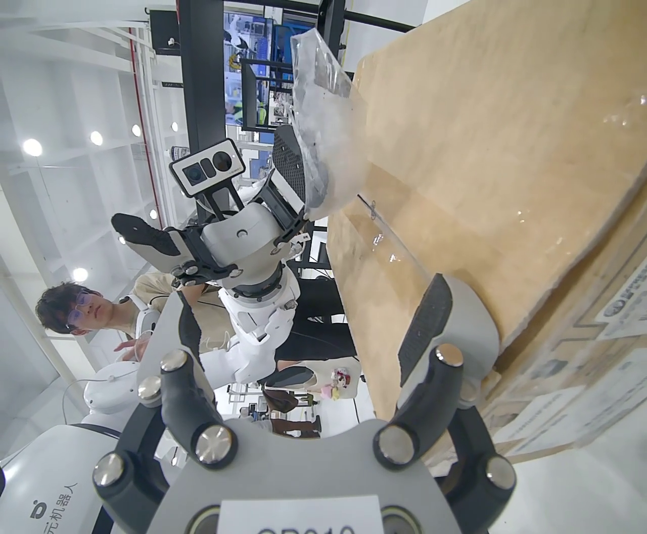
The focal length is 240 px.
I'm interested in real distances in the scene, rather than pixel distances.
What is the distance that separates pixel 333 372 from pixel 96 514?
1.064m

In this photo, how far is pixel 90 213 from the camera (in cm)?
398.4

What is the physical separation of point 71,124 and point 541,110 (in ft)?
17.679

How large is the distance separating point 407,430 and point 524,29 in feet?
0.442

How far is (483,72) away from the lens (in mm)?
88

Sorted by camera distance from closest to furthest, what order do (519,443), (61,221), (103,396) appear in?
(519,443) < (103,396) < (61,221)

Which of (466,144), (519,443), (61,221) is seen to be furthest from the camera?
(61,221)

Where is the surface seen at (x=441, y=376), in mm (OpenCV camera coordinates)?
(37, 31, 69)

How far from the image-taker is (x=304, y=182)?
0.547 ft

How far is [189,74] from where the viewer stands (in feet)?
1.761

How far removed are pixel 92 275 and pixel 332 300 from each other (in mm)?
4962

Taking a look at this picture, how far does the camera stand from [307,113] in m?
0.131

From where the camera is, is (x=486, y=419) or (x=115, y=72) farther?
(x=115, y=72)

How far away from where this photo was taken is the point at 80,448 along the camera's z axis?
0.337 m

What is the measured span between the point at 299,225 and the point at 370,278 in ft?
0.229

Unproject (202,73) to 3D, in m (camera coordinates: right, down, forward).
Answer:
(-0.283, -0.499, 0.587)

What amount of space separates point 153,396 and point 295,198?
143 millimetres

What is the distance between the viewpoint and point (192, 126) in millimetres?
588

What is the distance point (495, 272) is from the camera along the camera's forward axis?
0.272 ft

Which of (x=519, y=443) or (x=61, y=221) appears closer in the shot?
(x=519, y=443)

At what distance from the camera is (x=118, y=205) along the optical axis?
4.445 metres

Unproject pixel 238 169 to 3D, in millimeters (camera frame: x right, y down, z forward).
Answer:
(-77, -99, 243)

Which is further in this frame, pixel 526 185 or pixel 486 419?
pixel 486 419
